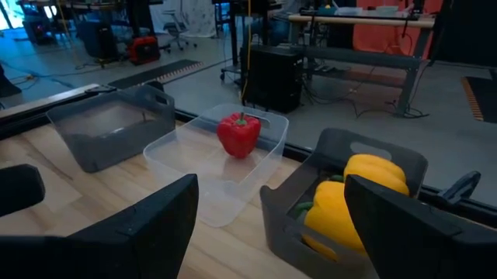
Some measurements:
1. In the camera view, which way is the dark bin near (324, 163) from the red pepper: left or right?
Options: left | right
right
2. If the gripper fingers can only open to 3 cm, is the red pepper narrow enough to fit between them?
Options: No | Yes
No
